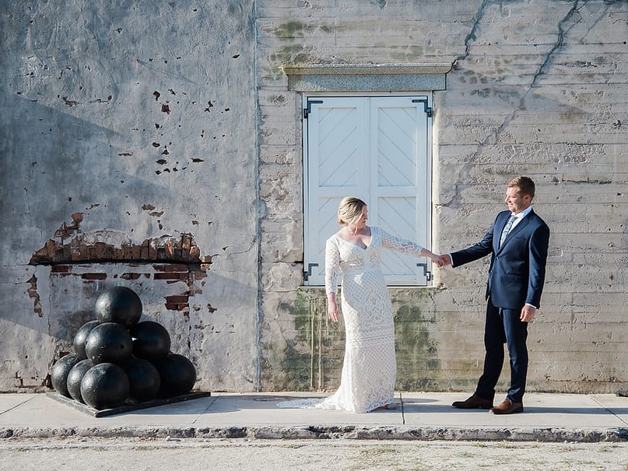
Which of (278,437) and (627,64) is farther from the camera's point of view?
(627,64)

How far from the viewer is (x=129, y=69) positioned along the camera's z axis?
27.0 ft

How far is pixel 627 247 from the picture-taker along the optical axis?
7937 mm

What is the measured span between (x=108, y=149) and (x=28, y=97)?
3.02ft

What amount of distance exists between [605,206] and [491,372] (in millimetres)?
2052

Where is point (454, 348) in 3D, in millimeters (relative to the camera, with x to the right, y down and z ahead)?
(1316, 1060, 8024)

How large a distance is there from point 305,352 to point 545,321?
226 centimetres

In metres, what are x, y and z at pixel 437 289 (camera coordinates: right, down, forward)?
(1.17, 0.51, 8.06)

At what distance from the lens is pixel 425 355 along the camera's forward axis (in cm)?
805

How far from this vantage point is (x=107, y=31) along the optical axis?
8.23m

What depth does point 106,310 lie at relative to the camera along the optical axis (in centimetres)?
738

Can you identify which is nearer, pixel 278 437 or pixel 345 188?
pixel 278 437

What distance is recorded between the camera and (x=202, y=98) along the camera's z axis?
8.18 meters

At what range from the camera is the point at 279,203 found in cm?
814

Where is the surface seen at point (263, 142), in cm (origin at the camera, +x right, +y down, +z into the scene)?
(-48, -89, 813)

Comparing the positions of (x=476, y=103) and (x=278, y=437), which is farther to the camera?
(x=476, y=103)

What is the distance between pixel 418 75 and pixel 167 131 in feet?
8.03

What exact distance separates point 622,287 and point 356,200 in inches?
109

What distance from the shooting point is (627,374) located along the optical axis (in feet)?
25.9

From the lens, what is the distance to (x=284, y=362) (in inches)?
321

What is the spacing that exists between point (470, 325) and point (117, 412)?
3310 mm
